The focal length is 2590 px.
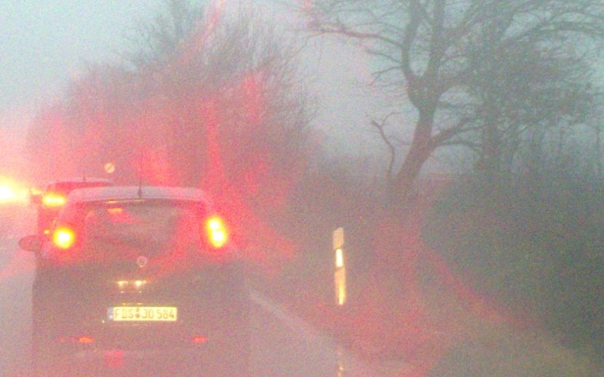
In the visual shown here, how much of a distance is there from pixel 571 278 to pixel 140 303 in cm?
1470

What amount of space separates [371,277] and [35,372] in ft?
35.6

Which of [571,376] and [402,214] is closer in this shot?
[571,376]

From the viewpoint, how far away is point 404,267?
95.5 ft

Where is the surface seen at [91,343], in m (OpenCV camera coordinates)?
(-1.51, 1.11, 18.58)

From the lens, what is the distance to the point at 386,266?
29.1 metres

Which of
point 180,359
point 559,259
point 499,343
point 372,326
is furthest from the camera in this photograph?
point 559,259

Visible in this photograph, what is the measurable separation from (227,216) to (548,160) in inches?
836

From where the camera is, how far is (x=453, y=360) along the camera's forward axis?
21.3m

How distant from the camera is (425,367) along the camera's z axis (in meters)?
20.9

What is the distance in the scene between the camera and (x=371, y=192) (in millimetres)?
29153

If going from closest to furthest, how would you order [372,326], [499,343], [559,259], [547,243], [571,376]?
[571,376], [499,343], [372,326], [559,259], [547,243]

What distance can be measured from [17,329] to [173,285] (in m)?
1.17

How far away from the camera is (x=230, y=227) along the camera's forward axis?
18744 millimetres

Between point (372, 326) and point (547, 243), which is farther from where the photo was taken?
point (547, 243)

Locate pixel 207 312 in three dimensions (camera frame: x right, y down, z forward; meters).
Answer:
(-0.68, 0.89, 18.71)

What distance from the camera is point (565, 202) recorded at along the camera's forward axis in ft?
124

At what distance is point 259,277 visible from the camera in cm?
1866

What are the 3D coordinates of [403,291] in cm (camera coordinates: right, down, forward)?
(112, 114, 2907)

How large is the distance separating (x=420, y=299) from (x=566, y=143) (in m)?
11.4

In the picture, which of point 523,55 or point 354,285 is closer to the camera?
point 354,285

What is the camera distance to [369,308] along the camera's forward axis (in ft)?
95.6

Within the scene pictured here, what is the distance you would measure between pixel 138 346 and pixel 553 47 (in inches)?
1355
